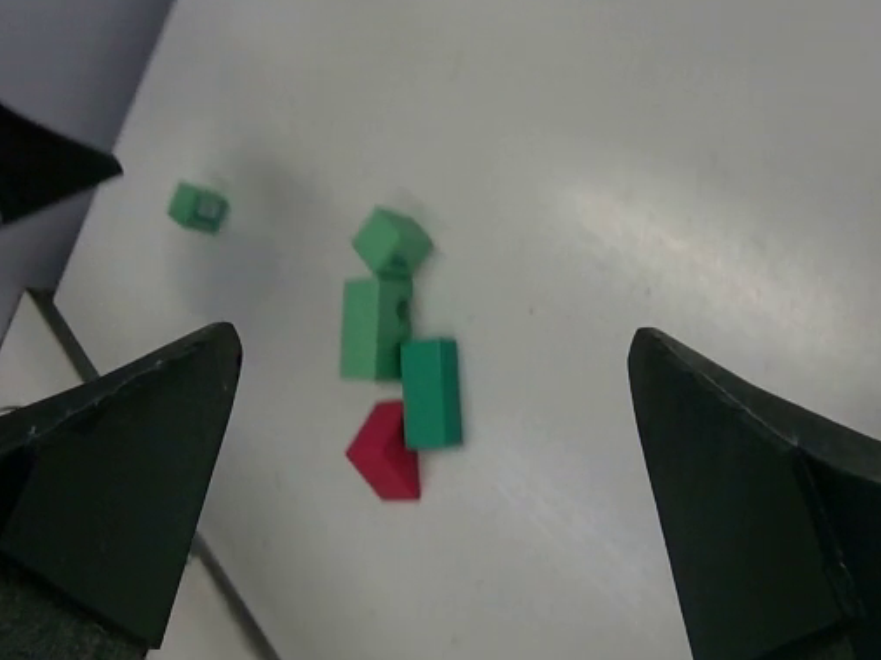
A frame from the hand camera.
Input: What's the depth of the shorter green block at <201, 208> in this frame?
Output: 52.7 cm
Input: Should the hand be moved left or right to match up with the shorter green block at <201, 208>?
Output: left
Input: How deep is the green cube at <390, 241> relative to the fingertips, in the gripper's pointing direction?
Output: 17.7 cm
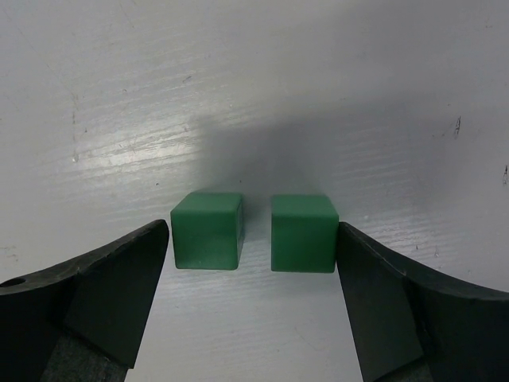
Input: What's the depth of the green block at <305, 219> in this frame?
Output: 13.9 cm
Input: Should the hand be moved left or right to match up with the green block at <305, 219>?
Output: right
